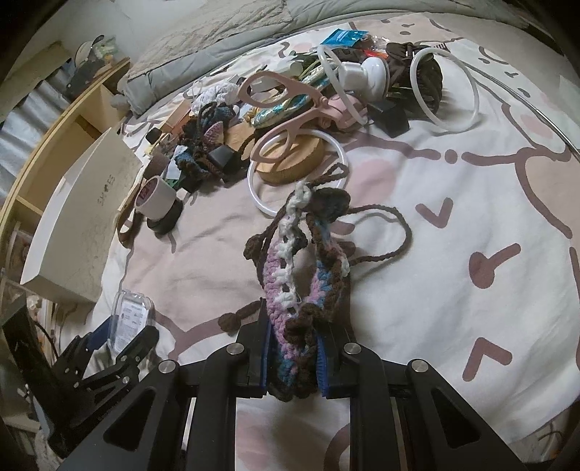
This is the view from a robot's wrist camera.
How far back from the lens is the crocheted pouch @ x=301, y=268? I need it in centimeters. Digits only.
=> 13.6
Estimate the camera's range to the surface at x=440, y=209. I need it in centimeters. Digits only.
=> 11.5
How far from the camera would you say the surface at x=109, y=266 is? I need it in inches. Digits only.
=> 9.9
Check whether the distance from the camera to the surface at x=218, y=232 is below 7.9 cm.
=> No
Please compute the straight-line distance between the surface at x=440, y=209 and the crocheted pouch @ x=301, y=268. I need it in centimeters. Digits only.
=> 9.7
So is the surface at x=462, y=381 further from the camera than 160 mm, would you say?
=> No
